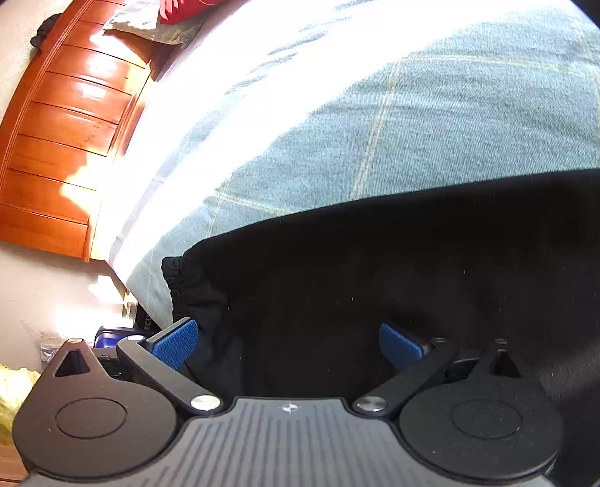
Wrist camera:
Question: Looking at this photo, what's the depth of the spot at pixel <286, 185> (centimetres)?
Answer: 24.0 centimetres

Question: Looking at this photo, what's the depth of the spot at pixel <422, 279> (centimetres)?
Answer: 14.6 centimetres

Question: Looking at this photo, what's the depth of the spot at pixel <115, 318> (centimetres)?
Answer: 99.3 centimetres

